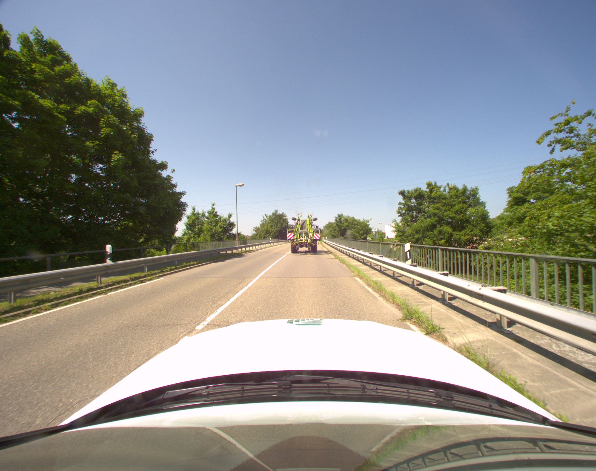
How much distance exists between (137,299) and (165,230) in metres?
13.8

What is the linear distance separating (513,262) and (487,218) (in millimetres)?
27991

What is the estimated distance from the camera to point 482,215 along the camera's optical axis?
26168 mm

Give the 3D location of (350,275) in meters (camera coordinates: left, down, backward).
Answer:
(-1.82, 1.55, -8.46)

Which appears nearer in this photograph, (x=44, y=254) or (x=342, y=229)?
(x=44, y=254)

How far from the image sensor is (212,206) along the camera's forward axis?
3430 centimetres

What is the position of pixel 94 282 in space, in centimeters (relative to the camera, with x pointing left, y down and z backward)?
(743, 172, -798)

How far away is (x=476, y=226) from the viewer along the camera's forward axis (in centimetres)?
2520

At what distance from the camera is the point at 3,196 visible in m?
8.92

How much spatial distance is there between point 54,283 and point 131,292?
1.58 meters

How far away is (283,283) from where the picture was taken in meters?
7.27

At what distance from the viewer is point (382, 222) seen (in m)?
43.9

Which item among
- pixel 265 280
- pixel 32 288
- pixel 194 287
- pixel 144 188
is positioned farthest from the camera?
pixel 144 188

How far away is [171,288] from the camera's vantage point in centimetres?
692

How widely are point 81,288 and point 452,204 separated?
38.1 m

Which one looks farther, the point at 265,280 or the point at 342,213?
the point at 342,213

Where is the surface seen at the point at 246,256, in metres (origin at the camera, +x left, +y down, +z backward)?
(4.38, 1.72, -17.64)

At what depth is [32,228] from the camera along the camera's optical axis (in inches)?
370

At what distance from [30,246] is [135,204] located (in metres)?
4.29

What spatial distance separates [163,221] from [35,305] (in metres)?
11.0

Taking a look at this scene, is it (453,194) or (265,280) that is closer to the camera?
(265,280)

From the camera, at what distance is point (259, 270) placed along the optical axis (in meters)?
9.94

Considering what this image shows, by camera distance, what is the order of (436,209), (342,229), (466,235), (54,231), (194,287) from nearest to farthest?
(194,287), (54,231), (466,235), (436,209), (342,229)
